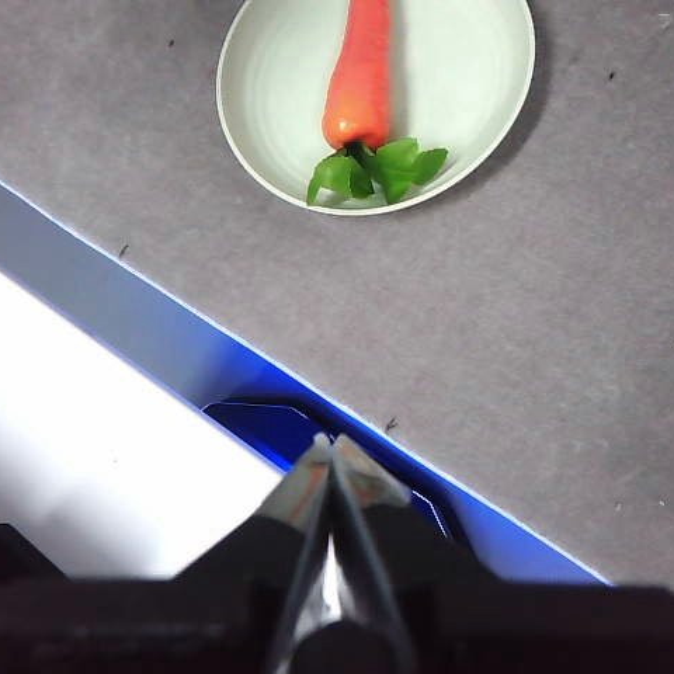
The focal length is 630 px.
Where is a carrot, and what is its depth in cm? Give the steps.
Position in the image: (357, 108)
Opposite edges: (332, 75), (388, 75)
Span in the image = 388 - 332 = 56 px
Physical span ≈ 3.4 cm
Depth = focal length * physical span / span in the image = 630 * 3.4 / 56 = 38.2 cm
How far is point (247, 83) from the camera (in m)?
0.432
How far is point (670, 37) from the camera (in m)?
0.376
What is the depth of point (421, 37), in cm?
41.4
